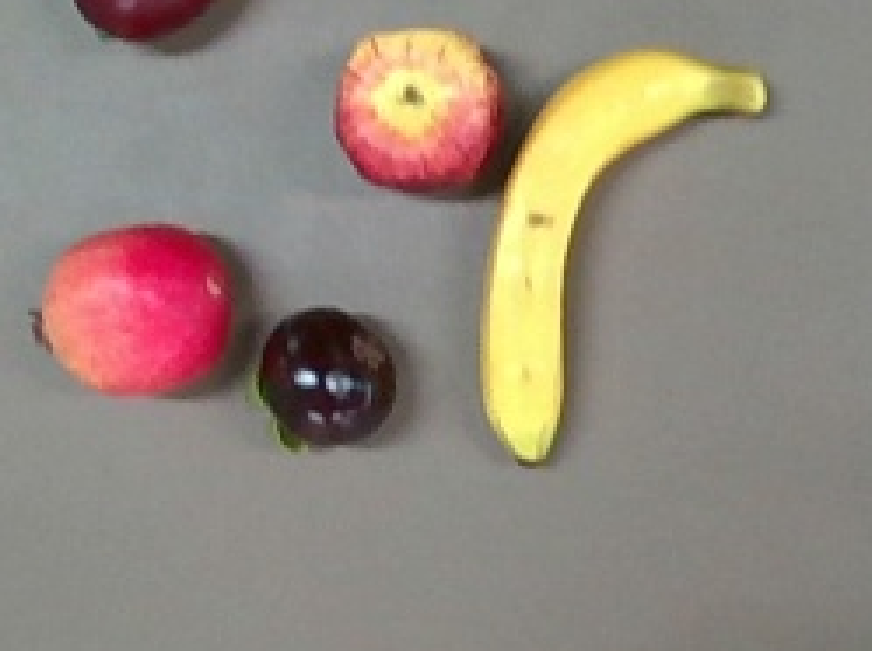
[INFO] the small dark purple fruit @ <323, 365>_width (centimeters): 5.8
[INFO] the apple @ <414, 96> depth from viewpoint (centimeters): 54.6
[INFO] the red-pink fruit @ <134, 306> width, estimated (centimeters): 8.0
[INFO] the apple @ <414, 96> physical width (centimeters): 6.7
